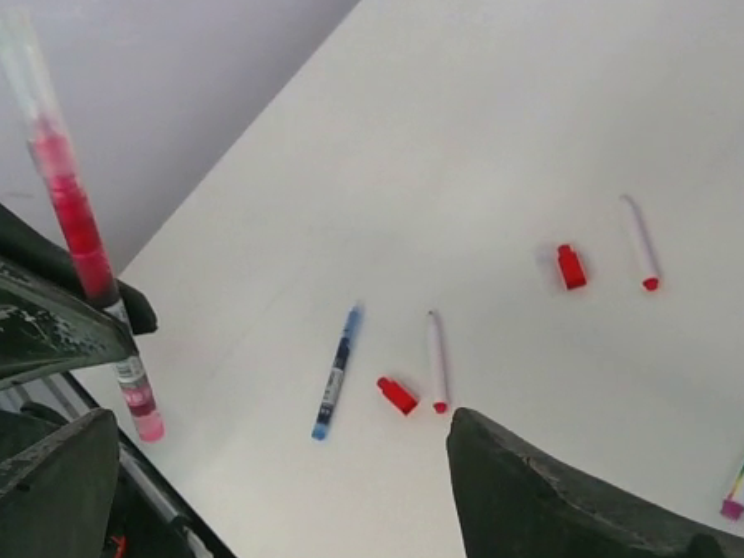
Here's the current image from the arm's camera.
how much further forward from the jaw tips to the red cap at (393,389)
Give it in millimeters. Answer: 189 millimeters along the approach axis.
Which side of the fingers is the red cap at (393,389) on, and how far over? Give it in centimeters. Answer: Maybe 7.8 centimeters to the right.
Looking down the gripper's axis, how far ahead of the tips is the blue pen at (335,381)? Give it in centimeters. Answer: Close to 21.4 centimeters.
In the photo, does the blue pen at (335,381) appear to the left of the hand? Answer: No
